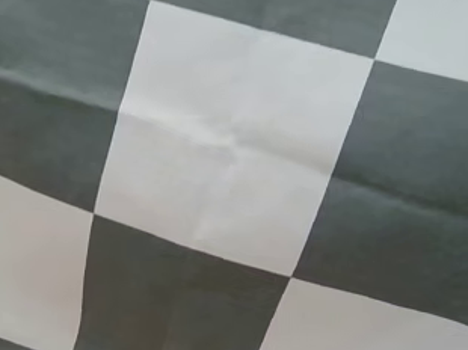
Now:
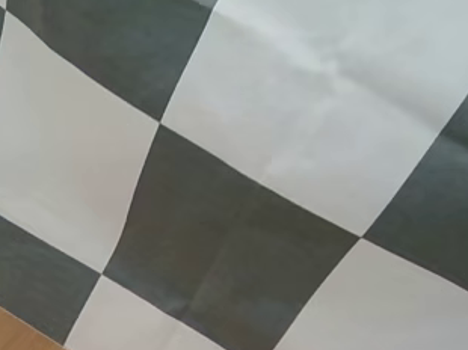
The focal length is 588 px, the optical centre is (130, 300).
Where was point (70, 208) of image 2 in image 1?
[28, 306]
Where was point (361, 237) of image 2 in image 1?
[291, 277]
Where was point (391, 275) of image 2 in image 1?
[326, 305]
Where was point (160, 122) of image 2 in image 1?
[94, 213]
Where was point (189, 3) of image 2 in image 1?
[97, 110]
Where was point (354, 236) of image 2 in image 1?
[284, 277]
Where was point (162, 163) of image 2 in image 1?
[102, 248]
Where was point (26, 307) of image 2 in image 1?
out of view
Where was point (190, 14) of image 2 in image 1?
[101, 118]
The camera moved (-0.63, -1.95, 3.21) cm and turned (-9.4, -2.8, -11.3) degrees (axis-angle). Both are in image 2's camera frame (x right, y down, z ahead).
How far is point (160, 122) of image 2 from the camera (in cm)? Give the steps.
Same point in image 1: (94, 213)
Lens distortion: small
With the camera's turn undone = (94, 213) rotated by (9.4, 2.8, 11.3) degrees = (150, 109)
Parallax in y = 109 - 122 = -13 px
Pixels from centre = 109 - 300 = -191 px
Depth = (focal length * move down - pixels from centre * move ahead) / parallax = (588 * (-1.95) - (-191) * 3.21) / (-13) = (-1146.6 - (-613.11)) / (-13) = -533.49 / (-13) = 41.0 cm
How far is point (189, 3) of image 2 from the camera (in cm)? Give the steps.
Same point in image 1: (97, 110)
Lens distortion: small
With the camera's turn undone = (97, 110) rotated by (9.4, 2.8, 11.3) degrees = (175, -3)
Parallax in x = 175 - 189 = -14 px
Pixels from centre = 175 - 130 = 45 px
Depth = (focal length * move right - pixels from centre * move ahead) / parallax = (588 * (-0.63) - 45 * 3.21) / (-14) = (-370.44 - 144.45) / (-14) = -514.89 / (-14) = 36.8 cm
